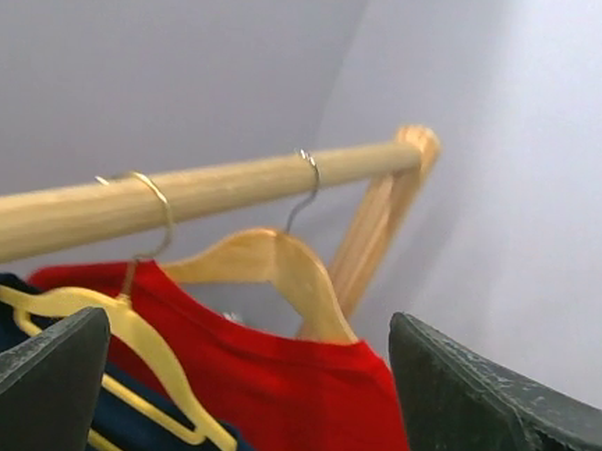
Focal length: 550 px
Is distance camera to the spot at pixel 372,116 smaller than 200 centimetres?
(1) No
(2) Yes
2
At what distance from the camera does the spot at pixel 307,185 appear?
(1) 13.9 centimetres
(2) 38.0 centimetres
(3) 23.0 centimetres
2
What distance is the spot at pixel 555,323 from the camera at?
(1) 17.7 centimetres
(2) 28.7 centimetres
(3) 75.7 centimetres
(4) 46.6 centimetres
3
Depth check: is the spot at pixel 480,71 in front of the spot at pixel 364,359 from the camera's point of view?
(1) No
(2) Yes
1
